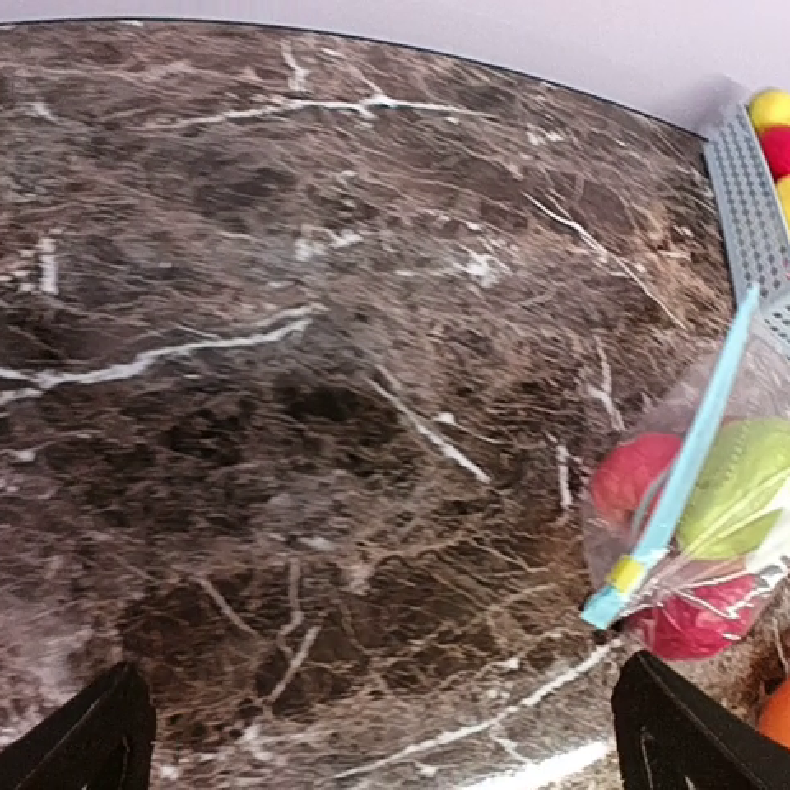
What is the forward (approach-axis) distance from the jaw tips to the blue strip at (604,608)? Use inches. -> about 3.8 inches
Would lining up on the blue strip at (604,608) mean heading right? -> yes
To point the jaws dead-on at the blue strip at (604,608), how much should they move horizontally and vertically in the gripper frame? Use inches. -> right by 3.7 inches / down by 3.1 inches
